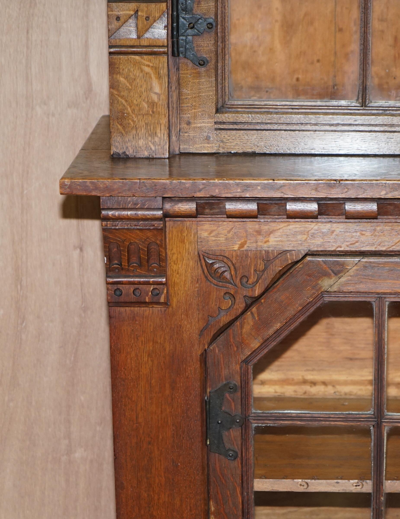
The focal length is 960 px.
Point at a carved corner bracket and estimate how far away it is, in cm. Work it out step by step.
Pixel: (236, 283)
Opposite edges: (199, 315), (305, 249)
Apparent size = sqrt((305 - 199)**2 + (315 - 249)**2) = 125 px
Real size ~ 15.2 cm
Depth = focal length * real size / apparent size = 960 * 15.2 / 125 = 116.7 cm
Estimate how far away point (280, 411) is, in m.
1.24
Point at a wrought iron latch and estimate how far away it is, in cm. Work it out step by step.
Pixel: (221, 420)
Opposite edges: (221, 386), (221, 454)
Apparent size = 454 - 386 = 68 px
Real size ~ 8.7 cm
Depth = focal length * real size / apparent size = 960 * 8.7 / 68 = 122.8 cm
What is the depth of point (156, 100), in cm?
119.5
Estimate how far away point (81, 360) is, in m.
1.56
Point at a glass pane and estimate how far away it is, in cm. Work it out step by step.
Pixel: (321, 363)
Opposite edges: (255, 409), (373, 325)
Apparent size = sqrt((373 - 255)**2 + (409 - 325)**2) = 145 px
Real size ~ 22.3 cm
Depth = focal length * real size / apparent size = 960 * 22.3 / 145 = 147.6 cm
